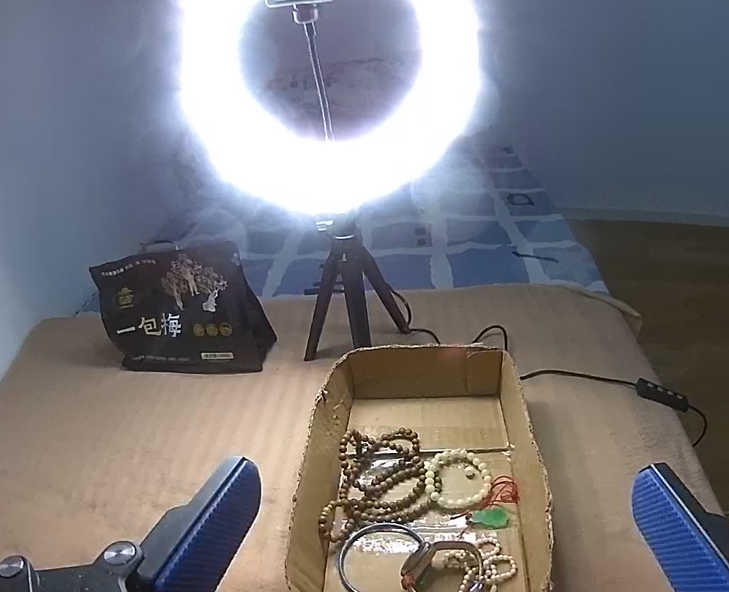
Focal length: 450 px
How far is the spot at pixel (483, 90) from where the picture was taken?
about 151.5 cm
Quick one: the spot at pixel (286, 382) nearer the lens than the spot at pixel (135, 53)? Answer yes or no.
yes
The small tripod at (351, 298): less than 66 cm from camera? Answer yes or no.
yes
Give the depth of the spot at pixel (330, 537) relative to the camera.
about 31.4 cm
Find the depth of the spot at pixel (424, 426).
about 42.2 cm
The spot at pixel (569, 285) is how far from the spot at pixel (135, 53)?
about 115.7 cm
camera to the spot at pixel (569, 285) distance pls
about 63.5 cm
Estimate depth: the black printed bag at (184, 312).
about 53.9 cm
